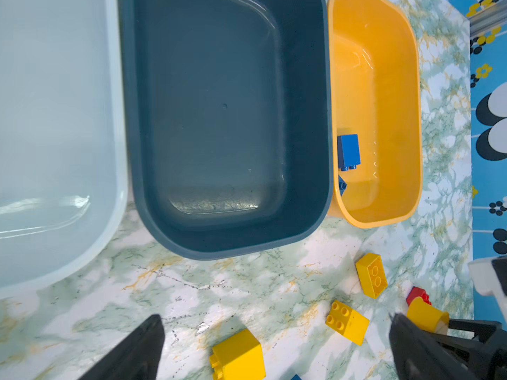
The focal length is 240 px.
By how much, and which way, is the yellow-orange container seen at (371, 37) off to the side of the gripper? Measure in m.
That's 0.133 m to the right.
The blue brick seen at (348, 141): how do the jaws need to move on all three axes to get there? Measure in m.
0.098 m to the right, 0.005 m up and 0.235 m forward in the gripper frame.
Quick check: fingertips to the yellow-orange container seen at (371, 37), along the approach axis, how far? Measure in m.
0.307 m from the fingertips.
